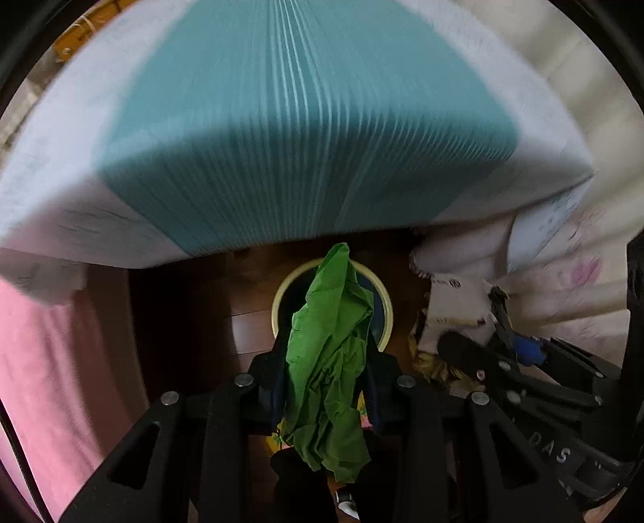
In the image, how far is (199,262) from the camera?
70.2 cm

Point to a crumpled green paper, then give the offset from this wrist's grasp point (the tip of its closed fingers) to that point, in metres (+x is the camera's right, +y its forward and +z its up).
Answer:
(328, 362), offset (0.003, -0.043, 0.001)

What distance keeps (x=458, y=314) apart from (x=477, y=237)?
0.350 metres

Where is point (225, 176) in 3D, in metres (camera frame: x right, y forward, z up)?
(-0.045, 0.107, 0.045)

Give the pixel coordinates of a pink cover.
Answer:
[52, 362]

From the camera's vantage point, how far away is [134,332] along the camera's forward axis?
1.352ft

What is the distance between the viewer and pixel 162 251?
0.552 ft

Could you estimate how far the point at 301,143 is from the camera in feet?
0.315

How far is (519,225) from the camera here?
26.6cm

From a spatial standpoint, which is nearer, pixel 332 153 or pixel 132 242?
pixel 332 153

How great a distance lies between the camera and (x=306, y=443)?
0.252ft

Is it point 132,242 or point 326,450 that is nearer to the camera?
point 326,450

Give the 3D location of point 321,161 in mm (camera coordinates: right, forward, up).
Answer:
(1, 111, 53)

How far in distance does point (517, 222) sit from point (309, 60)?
344mm

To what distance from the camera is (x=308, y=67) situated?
87 millimetres

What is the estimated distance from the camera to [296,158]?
0.346 ft

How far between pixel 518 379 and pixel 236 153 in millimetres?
155

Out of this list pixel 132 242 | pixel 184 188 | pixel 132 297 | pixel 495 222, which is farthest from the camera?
pixel 132 297

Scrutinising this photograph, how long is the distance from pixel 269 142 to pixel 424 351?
0.451 ft
